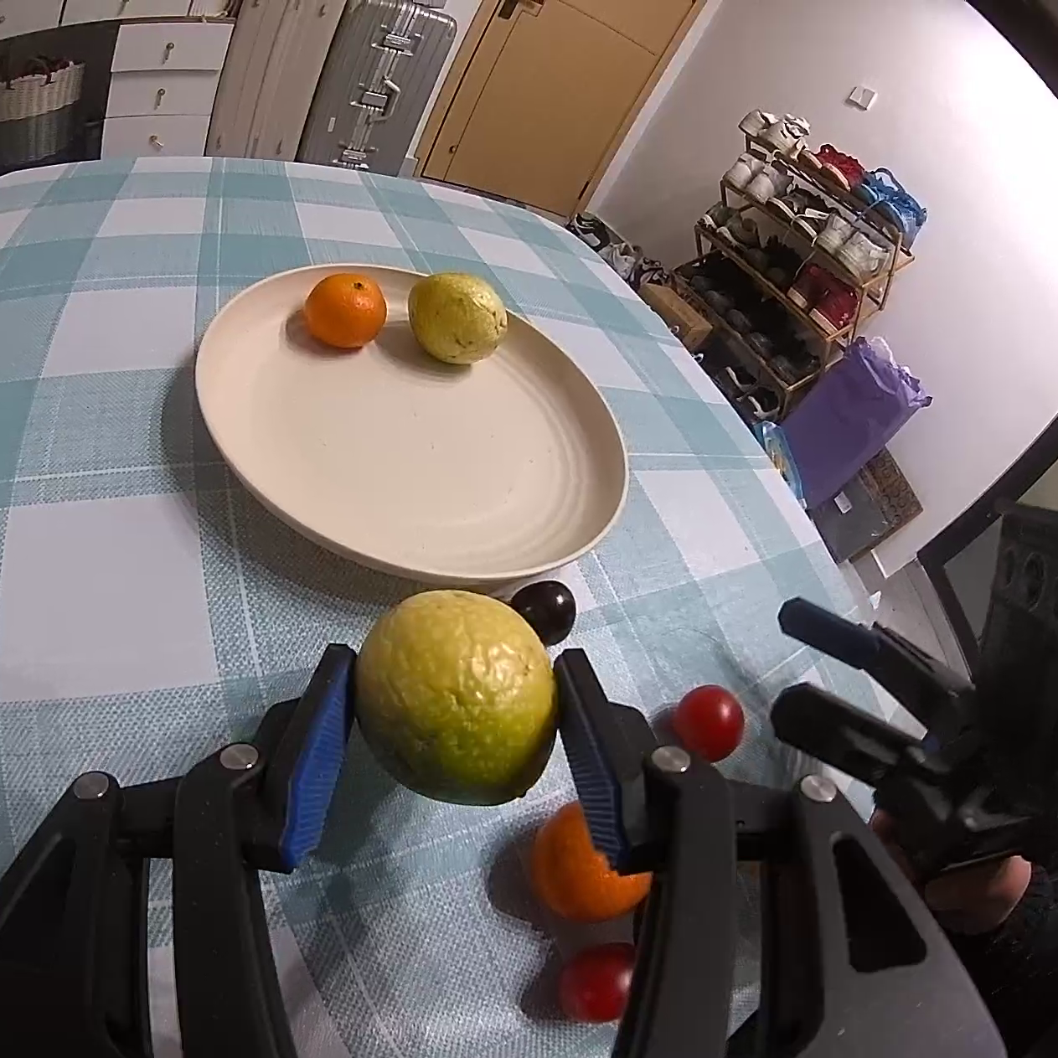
Give me the width of the large yellow-green guava located at 457,696, please. Report lengths in cm.
Answer: Approximately 4.3 centimeters
Estimate depth: the shoe rack located at 805,244. Report lengths in cm.
Answer: Approximately 119.3 centimeters
Which of the two, the large yellow-green guava located at 457,696 or the cream plate located at 470,503, is further from the camera?
Answer: The cream plate
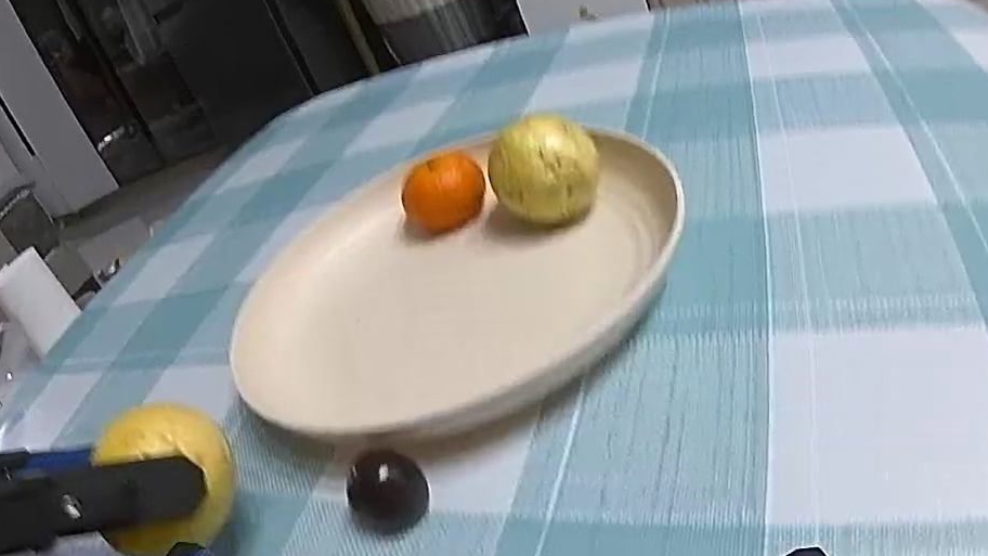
Give me the width of the dark plum located at 388,490, please. Report lengths in cm.
Answer: Approximately 2.5 centimeters
Estimate depth: the dark plum located at 388,490. Report lengths in cm.
Answer: Approximately 18.9 centimeters
